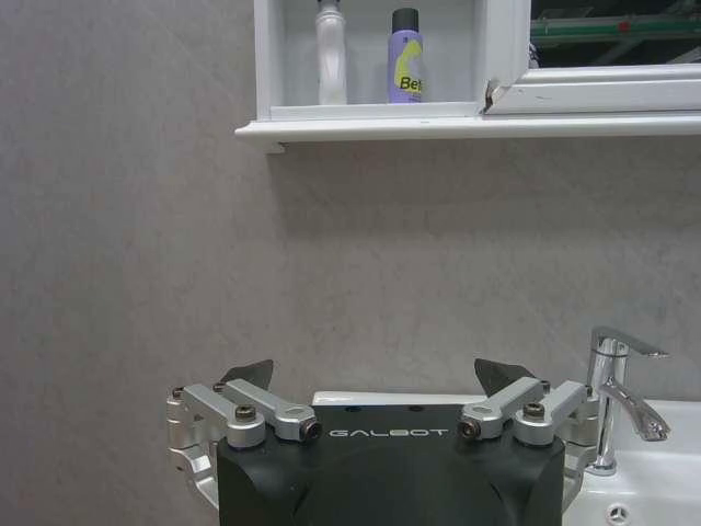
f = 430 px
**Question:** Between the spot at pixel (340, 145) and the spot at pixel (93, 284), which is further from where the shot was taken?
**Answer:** spot at pixel (93, 284)

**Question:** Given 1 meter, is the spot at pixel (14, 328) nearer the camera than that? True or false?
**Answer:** True

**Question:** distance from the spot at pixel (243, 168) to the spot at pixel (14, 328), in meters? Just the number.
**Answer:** 0.474

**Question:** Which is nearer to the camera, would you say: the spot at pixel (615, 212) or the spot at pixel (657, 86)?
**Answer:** spot at pixel (657, 86)

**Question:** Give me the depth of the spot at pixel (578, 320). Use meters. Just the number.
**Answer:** 0.621

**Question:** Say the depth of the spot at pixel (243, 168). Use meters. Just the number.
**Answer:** 0.639

